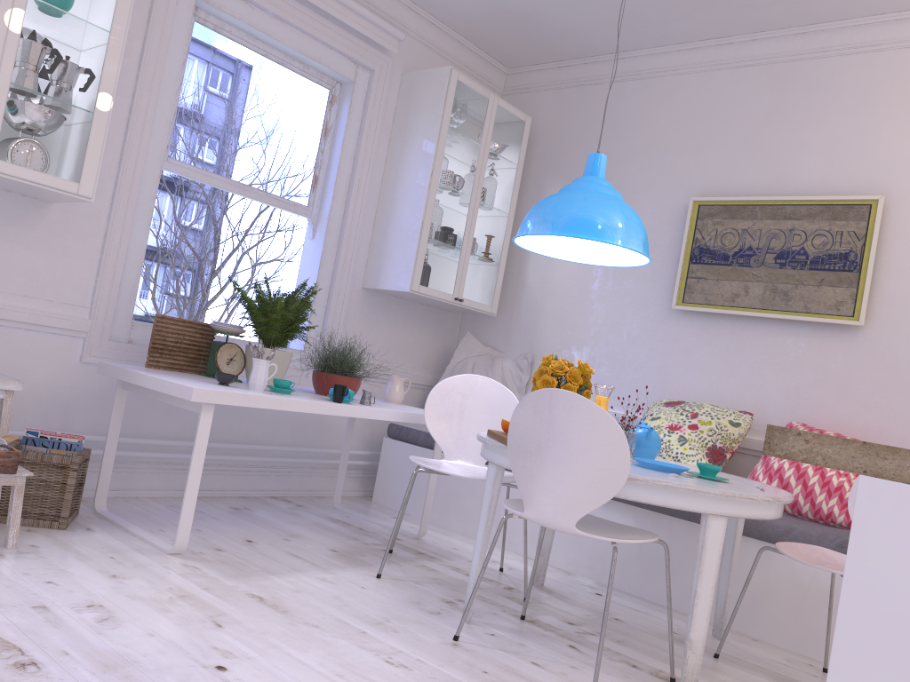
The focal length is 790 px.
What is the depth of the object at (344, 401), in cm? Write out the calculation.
Edges: (328, 400), (354, 398)
Physical span: about 11.1 cm
Span in the image = sqrt((354 - 328)^2 + (400 - 398)^2) = 26 px
Distance = focal length * physical span / span in the image = 790 * 11.1 / 26 = 337.3 cm
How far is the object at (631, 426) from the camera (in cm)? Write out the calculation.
Edges: (647, 387), (629, 445)
Physical span: about 22.8 cm
Span in the image = sqrt((647 - 629)^2 + (445 - 387)^2) = 61 px
Distance = focal length * physical span / span in the image = 790 * 22.8 / 61 = 295.3 cm
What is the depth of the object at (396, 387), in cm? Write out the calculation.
Edges: (399, 376), (390, 403)
Physical span: about 14.6 cm
Span in the image = sqrt((399 - 390)^2 + (403 - 376)^2) = 28 px
Distance = focal length * physical span / span in the image = 790 * 14.6 / 28 = 411.9 cm
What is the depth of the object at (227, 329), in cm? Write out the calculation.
Edges: (210, 325), (245, 331)
Physical span: about 16.0 cm
Span in the image = sqrt((245 - 210)^2 + (331 - 325)^2) = 36 px
Distance = focal length * physical span / span in the image = 790 * 16.0 / 36 = 351.1 cm
